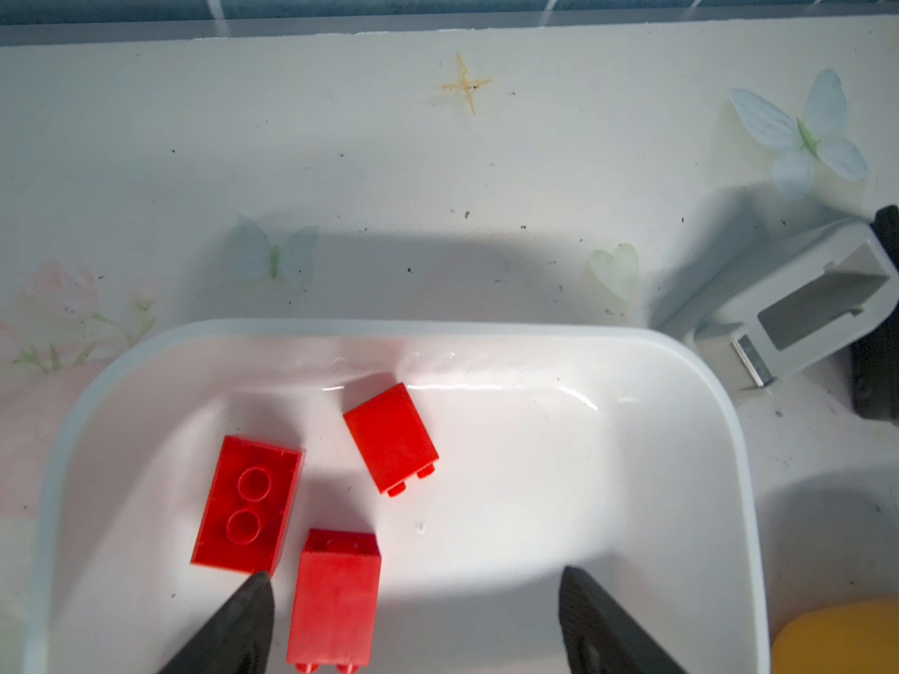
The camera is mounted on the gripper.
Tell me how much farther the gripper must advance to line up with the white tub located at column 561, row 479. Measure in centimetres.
9.3 cm.
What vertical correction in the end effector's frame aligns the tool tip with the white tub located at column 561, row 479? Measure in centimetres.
Down: 5.2 cm.
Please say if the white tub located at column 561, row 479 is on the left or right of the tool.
Right.
